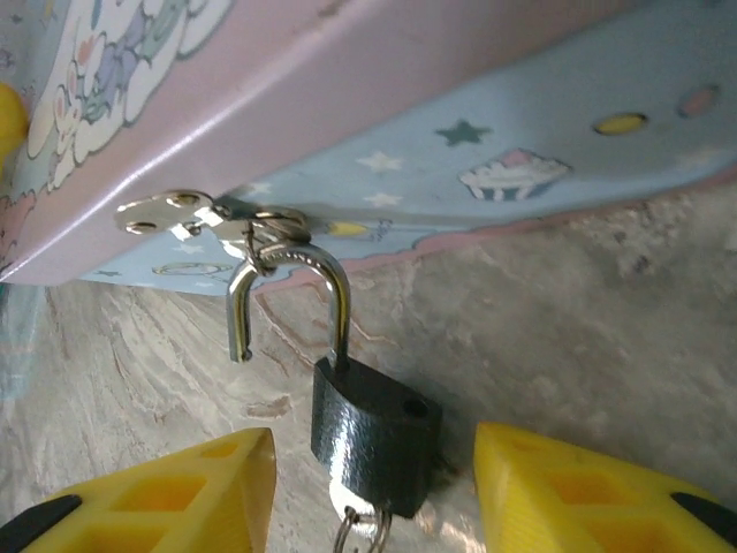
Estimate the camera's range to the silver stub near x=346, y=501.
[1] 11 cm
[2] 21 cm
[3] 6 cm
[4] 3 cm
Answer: 1
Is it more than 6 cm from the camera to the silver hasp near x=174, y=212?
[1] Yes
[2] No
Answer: 1
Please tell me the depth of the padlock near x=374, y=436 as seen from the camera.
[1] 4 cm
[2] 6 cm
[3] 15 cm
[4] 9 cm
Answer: 4
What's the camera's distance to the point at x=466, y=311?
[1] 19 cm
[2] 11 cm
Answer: 2
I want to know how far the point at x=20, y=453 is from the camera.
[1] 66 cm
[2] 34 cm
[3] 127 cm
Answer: 2
